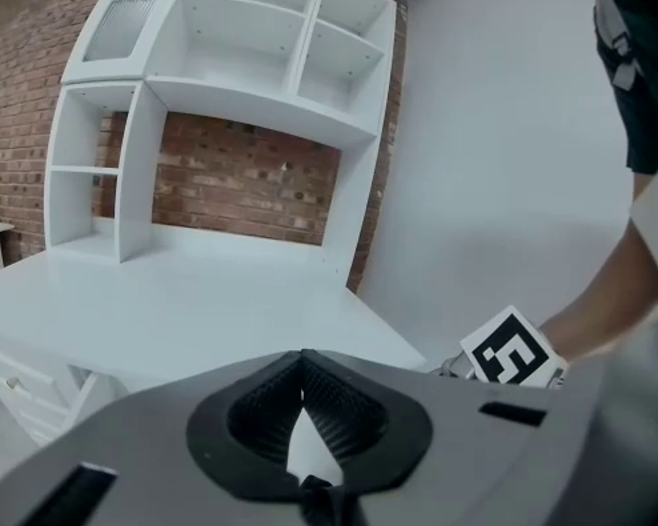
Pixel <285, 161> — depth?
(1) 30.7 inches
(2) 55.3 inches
(1) 30.7 inches
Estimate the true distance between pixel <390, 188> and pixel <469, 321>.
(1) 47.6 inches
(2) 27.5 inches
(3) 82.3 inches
(2) 27.5 inches
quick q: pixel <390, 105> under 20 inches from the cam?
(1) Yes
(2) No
(2) No
